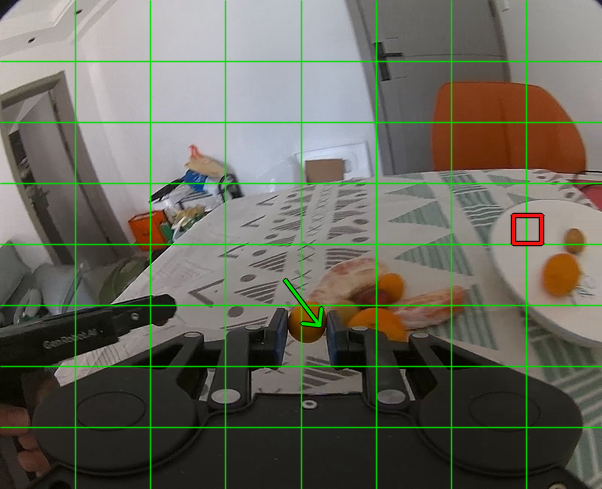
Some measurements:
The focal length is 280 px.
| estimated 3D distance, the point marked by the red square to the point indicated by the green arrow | 9.8 inches |
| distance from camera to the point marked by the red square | 8.9 inches |
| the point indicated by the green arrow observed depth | 4.9 inches |
